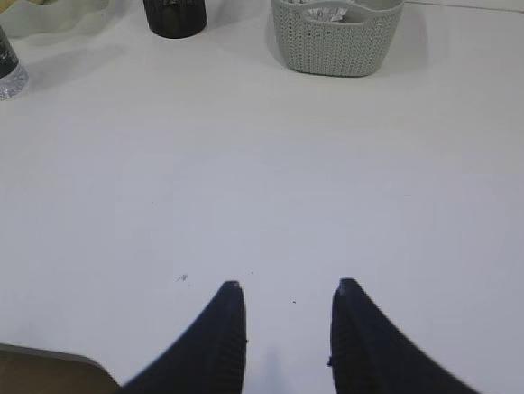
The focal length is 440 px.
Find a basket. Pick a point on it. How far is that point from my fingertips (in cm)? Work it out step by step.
Where the fingertips would meet: at (285, 292), depth ≈ 12.1 cm
Basket: at (338, 41), depth ≈ 49.5 cm
Forward = object depth − fingertip depth = 49.5 − 12.1 = 37.4 cm
Right of the fingertips ≈ 5.5 cm
Down from the fingertips ≈ -20.2 cm
Total distance = √(forward² + right² + down²) = √(37.4² + 5.5² + (-20.2)²) = 42.9 cm
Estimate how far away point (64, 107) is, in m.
0.50
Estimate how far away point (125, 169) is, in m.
0.44
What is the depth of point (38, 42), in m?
0.58
